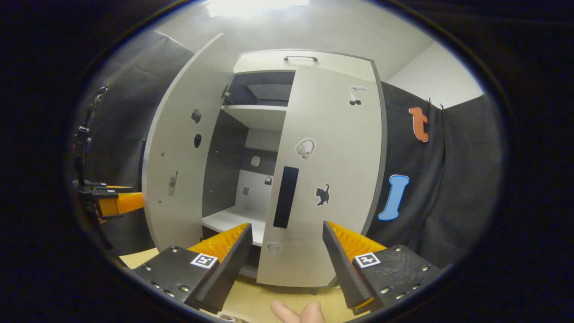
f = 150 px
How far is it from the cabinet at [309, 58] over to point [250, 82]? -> 10.0 inches
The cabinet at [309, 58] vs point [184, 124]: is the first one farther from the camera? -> yes
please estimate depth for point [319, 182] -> 12.2 inches
